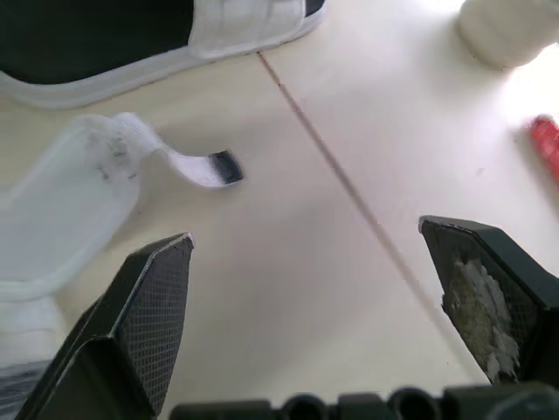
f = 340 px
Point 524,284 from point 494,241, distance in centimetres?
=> 1.2 centimetres
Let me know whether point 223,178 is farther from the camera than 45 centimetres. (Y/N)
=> N
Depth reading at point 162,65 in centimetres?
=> 22.3 centimetres
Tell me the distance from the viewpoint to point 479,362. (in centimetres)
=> 7.3 centimetres
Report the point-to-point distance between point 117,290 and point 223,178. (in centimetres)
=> 14.7 centimetres
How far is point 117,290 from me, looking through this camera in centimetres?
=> 6.8 centimetres
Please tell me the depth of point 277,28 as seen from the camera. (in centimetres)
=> 25.4 centimetres
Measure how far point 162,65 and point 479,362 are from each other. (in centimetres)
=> 23.3 centimetres
